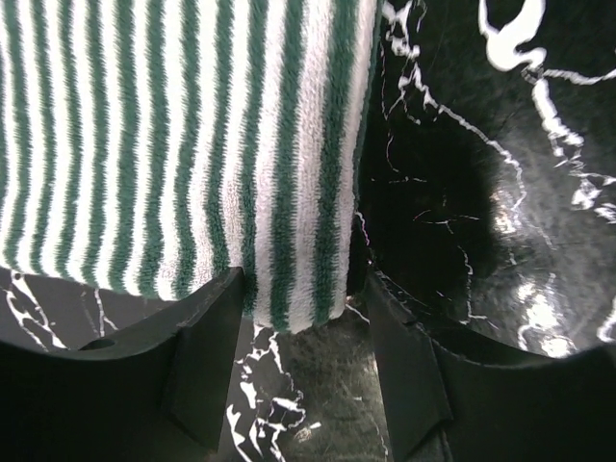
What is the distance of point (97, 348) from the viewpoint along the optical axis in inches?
2.77

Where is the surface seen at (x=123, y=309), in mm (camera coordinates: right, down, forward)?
(-102, 41, 205)

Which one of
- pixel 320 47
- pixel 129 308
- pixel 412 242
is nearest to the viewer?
pixel 320 47

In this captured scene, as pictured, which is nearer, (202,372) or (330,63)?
(202,372)

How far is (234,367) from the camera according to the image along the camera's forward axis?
18.7cm

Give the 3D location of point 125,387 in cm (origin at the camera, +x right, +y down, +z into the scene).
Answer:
(-2.7, 2.2, 5.4)

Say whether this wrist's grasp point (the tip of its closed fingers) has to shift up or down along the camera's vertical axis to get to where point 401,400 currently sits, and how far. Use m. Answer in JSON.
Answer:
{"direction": "down", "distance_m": 0.024}

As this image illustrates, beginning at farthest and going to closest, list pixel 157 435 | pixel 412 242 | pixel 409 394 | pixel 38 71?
1. pixel 38 71
2. pixel 412 242
3. pixel 409 394
4. pixel 157 435

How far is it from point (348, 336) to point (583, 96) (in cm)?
12.4

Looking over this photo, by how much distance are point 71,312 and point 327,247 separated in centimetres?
17.5

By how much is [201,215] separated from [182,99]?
0.047 m

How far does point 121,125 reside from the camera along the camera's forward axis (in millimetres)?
162

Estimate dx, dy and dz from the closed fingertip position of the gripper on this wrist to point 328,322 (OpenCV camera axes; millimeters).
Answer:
(10, 20, 17)

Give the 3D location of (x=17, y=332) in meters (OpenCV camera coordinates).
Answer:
(-0.187, 0.063, 0.238)

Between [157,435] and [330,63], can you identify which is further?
[330,63]

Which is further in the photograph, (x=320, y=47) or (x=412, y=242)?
(x=412, y=242)

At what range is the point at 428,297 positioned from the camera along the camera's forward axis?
150 millimetres

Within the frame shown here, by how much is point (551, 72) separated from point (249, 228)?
118 millimetres

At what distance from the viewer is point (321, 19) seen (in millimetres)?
119

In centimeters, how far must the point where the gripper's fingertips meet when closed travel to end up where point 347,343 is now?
3.7

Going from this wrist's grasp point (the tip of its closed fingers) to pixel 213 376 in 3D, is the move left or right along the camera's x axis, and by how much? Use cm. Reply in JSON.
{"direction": "left", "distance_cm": 2.5}

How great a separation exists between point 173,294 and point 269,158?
0.073 metres

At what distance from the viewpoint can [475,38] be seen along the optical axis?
0.431ft

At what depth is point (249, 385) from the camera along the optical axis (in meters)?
0.185

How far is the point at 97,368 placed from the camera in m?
0.047

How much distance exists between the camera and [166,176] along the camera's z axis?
0.155 meters

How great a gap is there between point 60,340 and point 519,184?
258 mm
